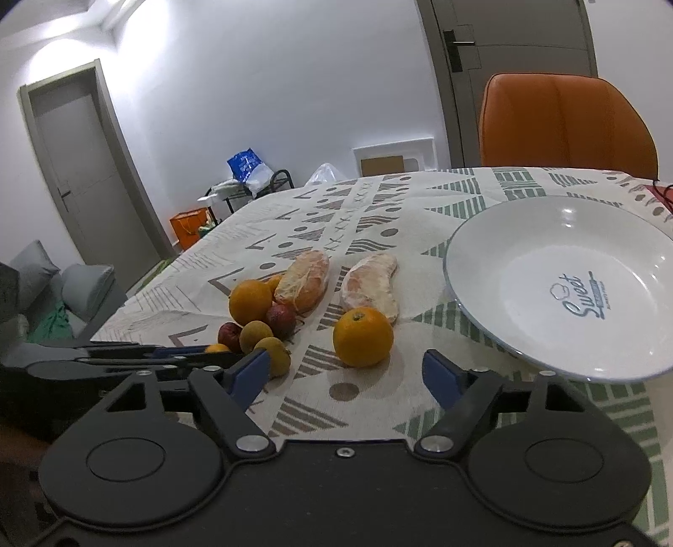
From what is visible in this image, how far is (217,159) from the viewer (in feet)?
6.602

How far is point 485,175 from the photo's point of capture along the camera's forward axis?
0.409m

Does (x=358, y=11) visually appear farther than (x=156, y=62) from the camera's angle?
No

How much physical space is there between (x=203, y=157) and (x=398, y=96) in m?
1.467

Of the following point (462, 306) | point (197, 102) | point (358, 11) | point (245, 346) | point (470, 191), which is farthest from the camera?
point (197, 102)

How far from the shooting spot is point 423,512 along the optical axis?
0.127 ft

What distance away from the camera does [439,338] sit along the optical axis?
19.5 centimetres

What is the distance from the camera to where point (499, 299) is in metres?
0.203

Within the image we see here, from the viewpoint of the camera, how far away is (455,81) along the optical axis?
1.269m

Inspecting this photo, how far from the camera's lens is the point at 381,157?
1.618 metres

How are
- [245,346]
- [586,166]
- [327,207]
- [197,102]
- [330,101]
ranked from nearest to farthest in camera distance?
1. [245,346]
2. [327,207]
3. [586,166]
4. [330,101]
5. [197,102]

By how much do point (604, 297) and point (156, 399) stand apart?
261 mm

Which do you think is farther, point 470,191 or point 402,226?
point 470,191

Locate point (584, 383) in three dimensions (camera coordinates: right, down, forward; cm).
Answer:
(13.8, 6.1, 13.5)

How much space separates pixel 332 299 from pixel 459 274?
112 mm

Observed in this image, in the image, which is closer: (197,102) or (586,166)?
(586,166)

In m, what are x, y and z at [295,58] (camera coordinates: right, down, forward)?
(-0.285, -1.236, 1.438)

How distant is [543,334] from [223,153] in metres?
2.242

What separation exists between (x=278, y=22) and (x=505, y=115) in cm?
152.7

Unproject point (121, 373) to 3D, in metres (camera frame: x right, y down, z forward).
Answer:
(-0.102, 0.043, 0.111)

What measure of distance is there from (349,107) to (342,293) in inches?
63.24

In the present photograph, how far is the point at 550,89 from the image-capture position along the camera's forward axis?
0.514 m

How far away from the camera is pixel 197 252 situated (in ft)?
1.442
